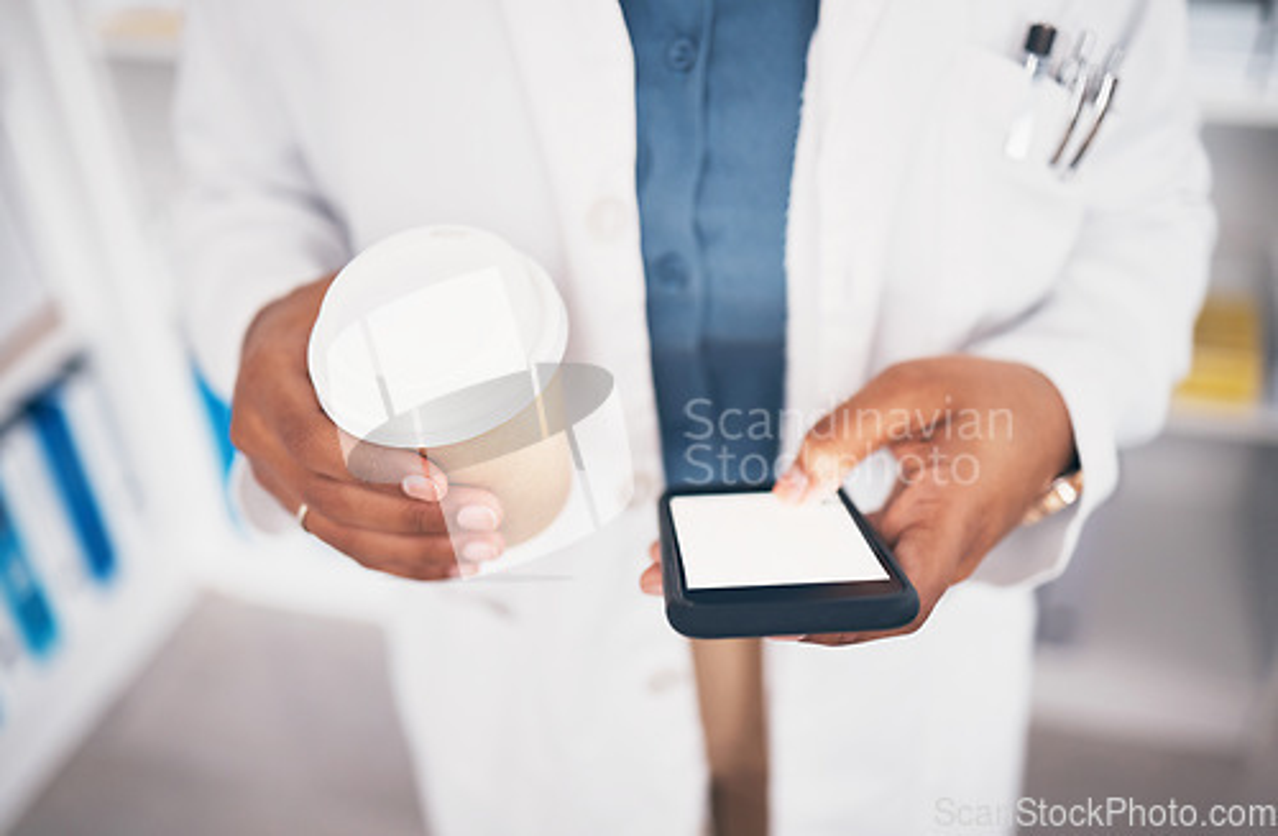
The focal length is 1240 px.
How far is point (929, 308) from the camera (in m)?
0.572
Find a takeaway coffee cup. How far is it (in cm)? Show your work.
Position in the image: (453, 366)
Edge pixels: (364, 251), (563, 507)
Size in pixels = sqrt((563 - 364)^2 + (507 - 251)^2) = 324 px
Physical size: about 11.1 cm
Depth = focal length * physical size / size in pixels = 1240 * 11.1 / 324 = 42.5 cm
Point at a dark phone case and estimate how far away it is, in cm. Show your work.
Position in the image: (780, 612)
Edge pixels: (663, 584), (916, 607)
Size in pixels = sqrt((916 - 663)^2 + (607 - 584)^2) = 254 px
Physical size: about 9.0 cm
Depth = focal length * physical size / size in pixels = 1240 * 9.0 / 254 = 43.9 cm
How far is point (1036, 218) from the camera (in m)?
0.564
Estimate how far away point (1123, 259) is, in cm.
59.1
